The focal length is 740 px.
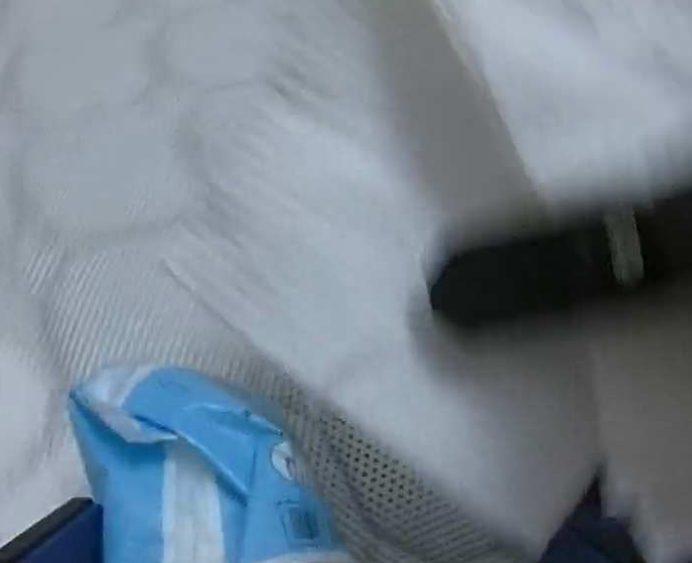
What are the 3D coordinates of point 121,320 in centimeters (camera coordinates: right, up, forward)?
(-7.5, -1.2, 24.0)

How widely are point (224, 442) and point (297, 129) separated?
7.66 inches

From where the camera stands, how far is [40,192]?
0.272 m

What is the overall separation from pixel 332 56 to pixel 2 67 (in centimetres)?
16.0

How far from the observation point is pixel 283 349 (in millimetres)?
239

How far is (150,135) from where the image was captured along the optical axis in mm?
300

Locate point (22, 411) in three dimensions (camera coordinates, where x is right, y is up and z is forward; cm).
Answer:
(-10.0, -3.9, 21.2)

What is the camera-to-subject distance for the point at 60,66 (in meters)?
0.325

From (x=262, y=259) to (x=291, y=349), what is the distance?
0.130 ft

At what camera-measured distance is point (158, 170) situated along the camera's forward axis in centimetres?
28.7

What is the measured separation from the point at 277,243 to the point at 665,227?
0.158m

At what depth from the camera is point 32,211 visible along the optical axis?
0.872ft

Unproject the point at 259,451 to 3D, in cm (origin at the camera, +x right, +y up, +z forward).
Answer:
(-1.7, -3.3, 14.1)

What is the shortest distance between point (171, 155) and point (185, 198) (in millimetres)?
26

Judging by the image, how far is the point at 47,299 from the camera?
24.0 centimetres

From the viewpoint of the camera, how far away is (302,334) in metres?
0.243

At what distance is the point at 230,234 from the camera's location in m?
0.269

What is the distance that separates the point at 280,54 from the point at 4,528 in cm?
24.8

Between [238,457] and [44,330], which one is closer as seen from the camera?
[238,457]
